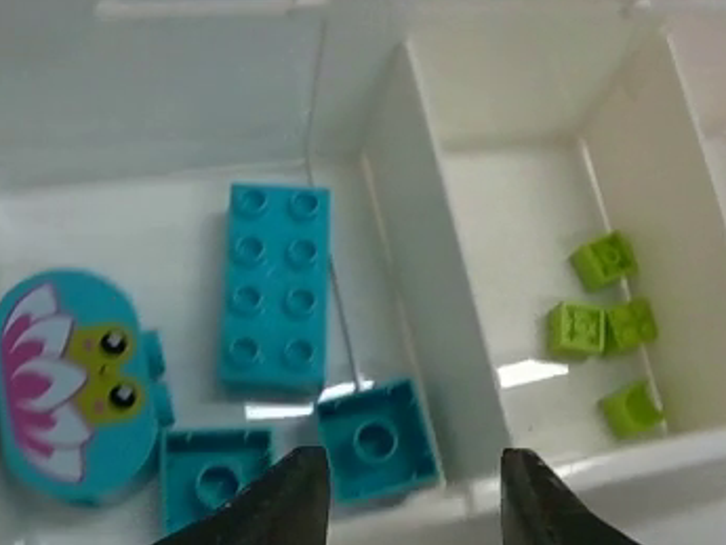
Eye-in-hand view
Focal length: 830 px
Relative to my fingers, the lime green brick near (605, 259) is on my right.
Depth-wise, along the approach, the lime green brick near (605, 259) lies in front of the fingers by fourteen centimetres.
